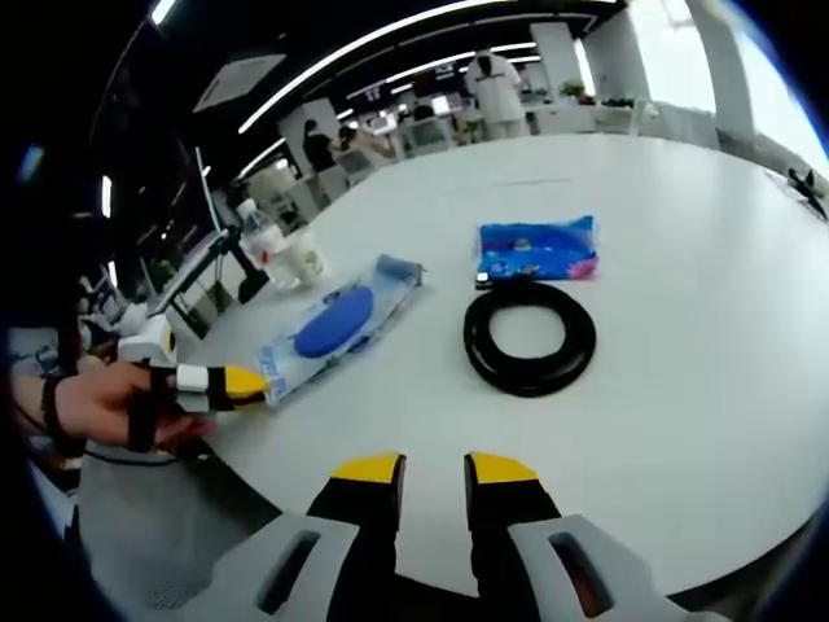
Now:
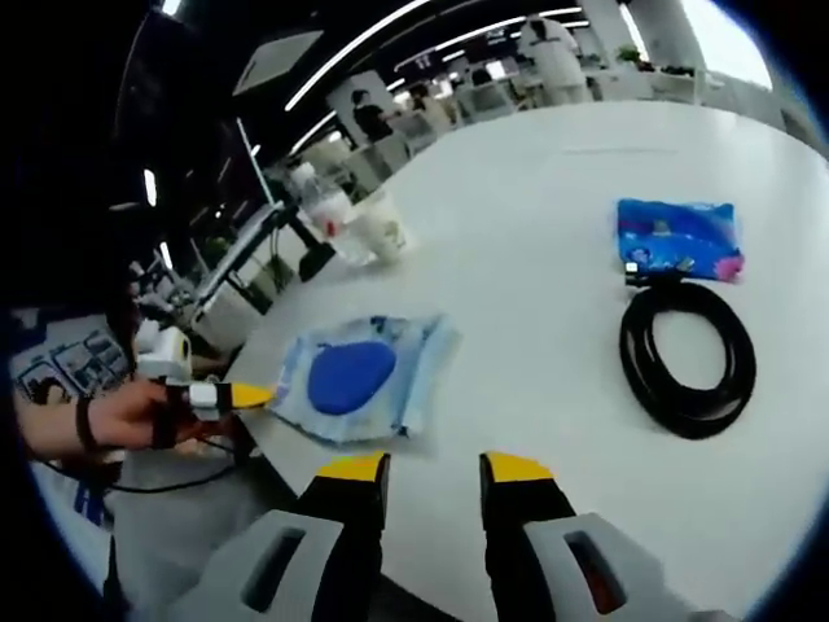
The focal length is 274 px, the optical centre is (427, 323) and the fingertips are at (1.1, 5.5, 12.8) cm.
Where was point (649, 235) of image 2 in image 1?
[510, 251]
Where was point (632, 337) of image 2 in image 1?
[472, 328]
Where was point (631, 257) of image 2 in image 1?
[489, 269]
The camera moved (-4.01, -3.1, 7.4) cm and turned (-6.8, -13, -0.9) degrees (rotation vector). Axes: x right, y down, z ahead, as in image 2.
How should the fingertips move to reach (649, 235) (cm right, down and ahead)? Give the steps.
Match in image 1: (510, 251)
Lens distortion: too large to triangulate
Estimated depth ≈ 17.1 cm
Right of the camera ≈ 19.3 cm
Down from the camera ≈ -7.7 cm
Offset = (right, down, depth) - fingertips = (19.3, -7.7, 17.1) - (1.1, 5.5, 12.8) = (18.2, -13.2, 4.3) cm
Would closing now pinch that exact spot? no
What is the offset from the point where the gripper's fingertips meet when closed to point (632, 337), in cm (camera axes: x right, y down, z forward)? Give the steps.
Match in image 1: (472, 328)
Lens distortion: too large to triangulate
Estimated depth ≈ 13.7 cm
Right of the camera ≈ 12.9 cm
Down from the camera ≈ 0.9 cm
Offset = (right, down, depth) - fingertips = (12.9, 0.9, 13.7) - (1.1, 5.5, 12.8) = (11.8, -4.6, 0.9) cm
Would closing now pinch that exact spot? no
